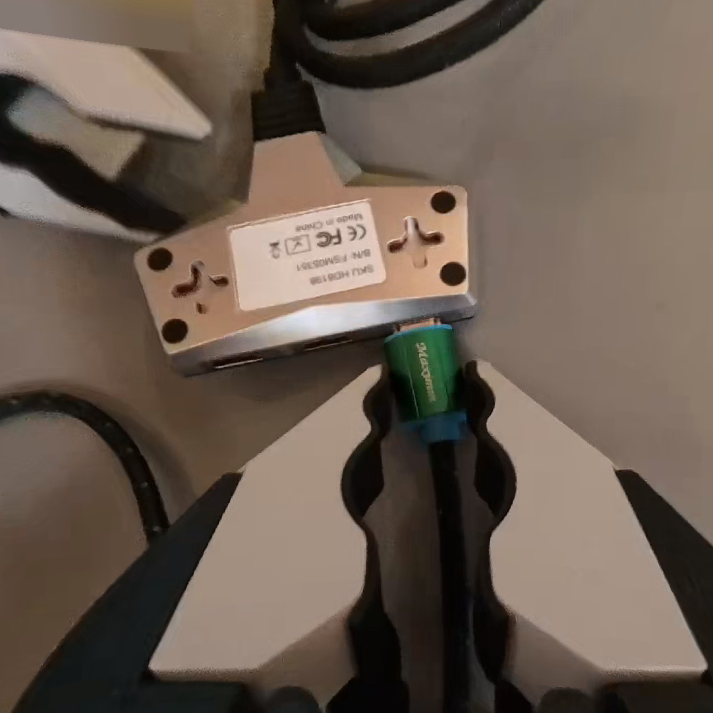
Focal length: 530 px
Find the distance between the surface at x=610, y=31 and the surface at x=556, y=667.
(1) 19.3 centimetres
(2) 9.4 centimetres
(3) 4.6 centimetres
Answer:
(1) 19.3 centimetres
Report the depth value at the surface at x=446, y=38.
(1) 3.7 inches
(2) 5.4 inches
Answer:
(2) 5.4 inches
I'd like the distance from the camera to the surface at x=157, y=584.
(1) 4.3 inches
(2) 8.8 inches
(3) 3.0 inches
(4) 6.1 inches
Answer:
(3) 3.0 inches
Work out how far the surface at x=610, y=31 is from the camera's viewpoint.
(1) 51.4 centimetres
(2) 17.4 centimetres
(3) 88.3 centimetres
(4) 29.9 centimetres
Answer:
(2) 17.4 centimetres
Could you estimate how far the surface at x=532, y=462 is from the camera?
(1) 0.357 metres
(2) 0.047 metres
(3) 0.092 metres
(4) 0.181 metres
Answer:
(3) 0.092 metres
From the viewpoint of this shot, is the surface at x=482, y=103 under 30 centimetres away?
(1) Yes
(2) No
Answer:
(1) Yes
